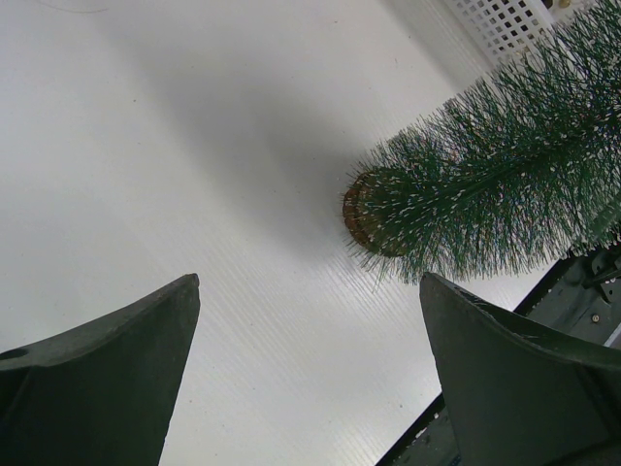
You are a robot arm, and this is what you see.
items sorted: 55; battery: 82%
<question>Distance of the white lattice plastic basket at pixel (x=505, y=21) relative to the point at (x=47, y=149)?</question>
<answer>It's about 16.6 inches.</answer>
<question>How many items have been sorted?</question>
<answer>55 items have been sorted.</answer>
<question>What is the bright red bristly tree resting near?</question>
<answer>The tree is green, not red; it's near a white plastic lattice item.</answer>
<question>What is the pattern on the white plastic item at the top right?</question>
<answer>It has a grid of small holes, like a lattice.</answer>
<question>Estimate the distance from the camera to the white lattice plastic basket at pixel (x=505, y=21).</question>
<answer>14.3 inches from the camera.</answer>
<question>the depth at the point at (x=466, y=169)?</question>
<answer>8.7 inches, roughly.</answer>
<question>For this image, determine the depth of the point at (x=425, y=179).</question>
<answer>Roughly 9.5 inches.</answer>
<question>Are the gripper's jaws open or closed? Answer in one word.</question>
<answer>Open</answer>
